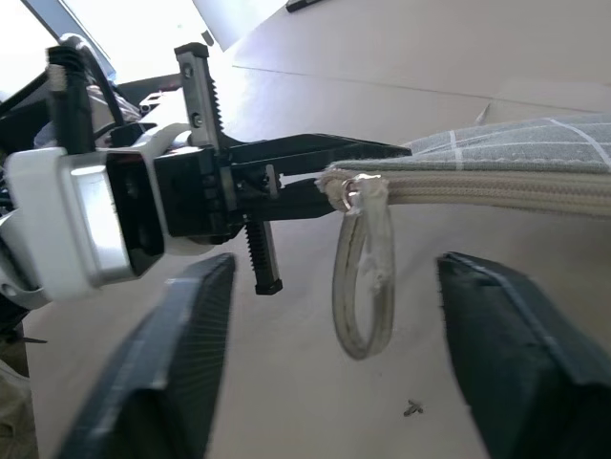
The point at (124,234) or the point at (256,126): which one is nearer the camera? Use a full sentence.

Between the point at (256,126) and the point at (124,234), the nearer to the camera turns out to be the point at (124,234).

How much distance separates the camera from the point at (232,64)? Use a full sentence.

The z-distance from the camera to the point at (232,64) is 0.575m.

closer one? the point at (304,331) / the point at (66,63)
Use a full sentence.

In the comparison between the point at (304,331) and the point at (66,63), the closer to the camera is the point at (66,63).

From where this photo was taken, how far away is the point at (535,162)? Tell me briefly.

The point at (535,162) appears at a camera distance of 0.110m.

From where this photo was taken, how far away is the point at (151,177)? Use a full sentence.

In camera coordinates, the point at (151,177) has a depth of 0.141m.

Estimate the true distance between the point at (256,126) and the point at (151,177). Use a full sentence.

The distance from the point at (256,126) to the point at (151,177) is 0.285m.

